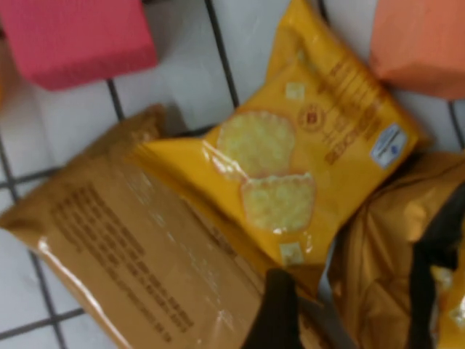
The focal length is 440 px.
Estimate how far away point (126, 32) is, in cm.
11.7
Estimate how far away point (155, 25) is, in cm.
15.3
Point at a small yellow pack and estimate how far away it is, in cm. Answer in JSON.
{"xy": [283, 172], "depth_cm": 12.8}
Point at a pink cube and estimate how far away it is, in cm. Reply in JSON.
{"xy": [68, 43], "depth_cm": 11.5}
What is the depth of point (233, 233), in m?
0.134
